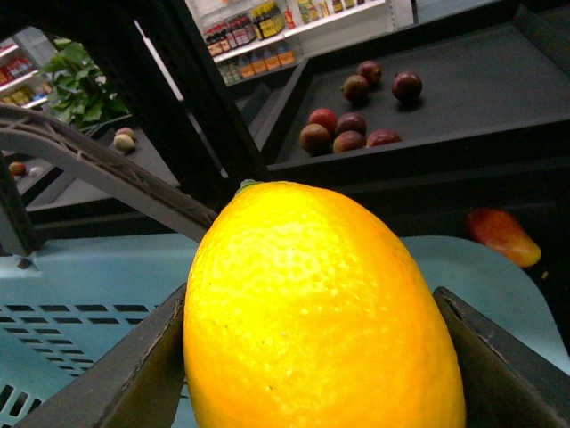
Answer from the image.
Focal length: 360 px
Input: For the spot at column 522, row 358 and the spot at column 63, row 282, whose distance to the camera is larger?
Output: spot at column 63, row 282
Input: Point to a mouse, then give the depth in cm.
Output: no mouse in view
